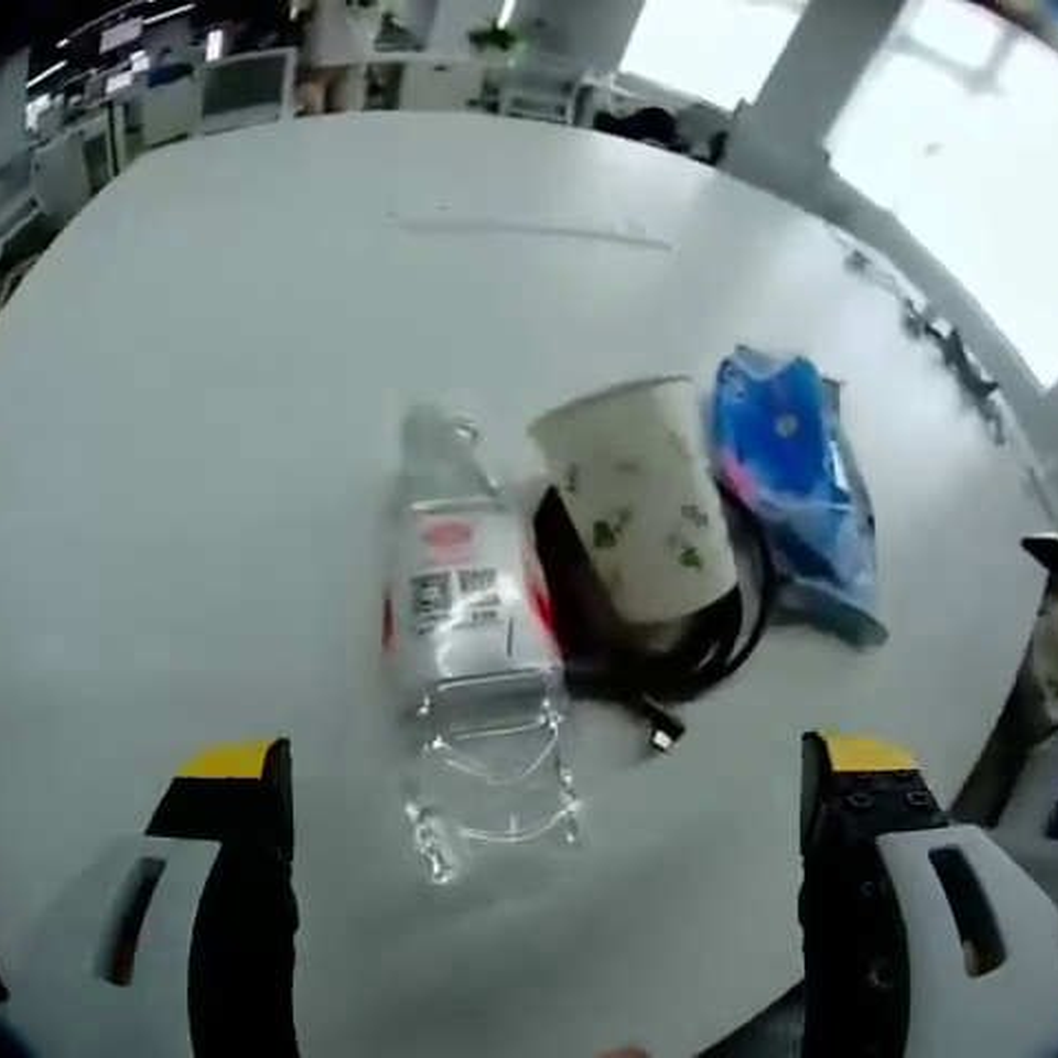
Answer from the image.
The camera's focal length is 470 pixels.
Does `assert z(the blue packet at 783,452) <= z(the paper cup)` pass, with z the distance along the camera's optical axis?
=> no
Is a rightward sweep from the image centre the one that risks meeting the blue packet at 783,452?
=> yes
